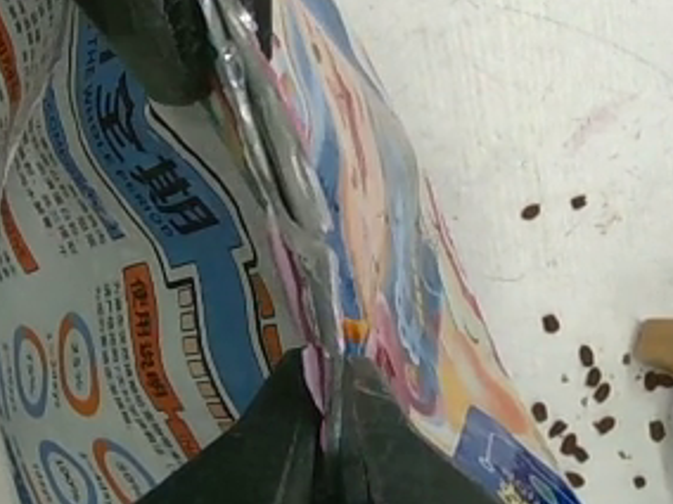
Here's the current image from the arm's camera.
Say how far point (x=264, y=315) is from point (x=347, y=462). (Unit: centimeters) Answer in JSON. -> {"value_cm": 5}
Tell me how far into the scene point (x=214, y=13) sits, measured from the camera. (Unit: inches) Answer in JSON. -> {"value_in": 4}
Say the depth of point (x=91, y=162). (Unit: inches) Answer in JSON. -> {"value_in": 7}
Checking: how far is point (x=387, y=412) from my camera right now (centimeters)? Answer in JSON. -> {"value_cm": 12}
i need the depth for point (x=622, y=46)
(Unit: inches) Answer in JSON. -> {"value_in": 18}
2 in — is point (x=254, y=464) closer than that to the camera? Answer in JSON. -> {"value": false}
